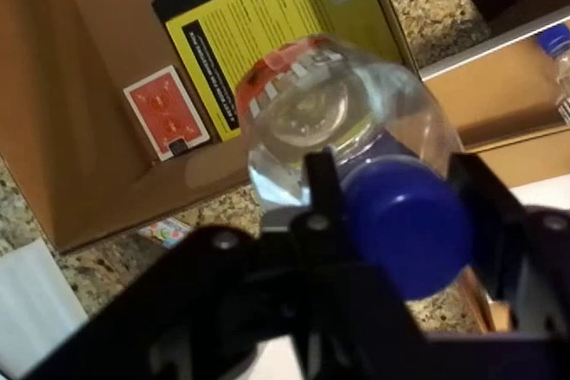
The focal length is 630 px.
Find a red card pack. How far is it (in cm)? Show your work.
Pixel: (163, 107)
Edge pixels: (142, 127), (190, 102)
Size in the image = √((190 - 142)² + (127 - 102)²) = 54 px
Physical size ≈ 6.3 cm
Distance from the camera = focal length × physical size / size in the image = 630 × 6.3 / 54 = 73.5 cm
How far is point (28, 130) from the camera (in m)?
0.526
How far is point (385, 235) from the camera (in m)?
0.149
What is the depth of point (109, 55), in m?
0.715
